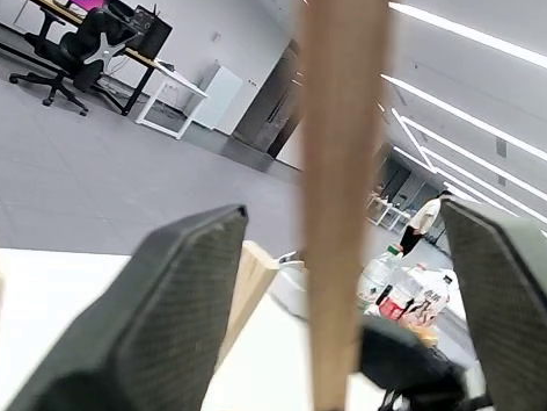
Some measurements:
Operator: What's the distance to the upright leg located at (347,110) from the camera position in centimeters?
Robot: 7.6 centimeters
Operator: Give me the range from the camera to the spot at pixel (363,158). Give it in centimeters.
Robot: 8.0 centimeters
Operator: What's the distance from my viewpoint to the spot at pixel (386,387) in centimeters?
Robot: 25.0 centimeters
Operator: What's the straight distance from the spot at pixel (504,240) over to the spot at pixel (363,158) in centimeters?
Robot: 3.5 centimeters
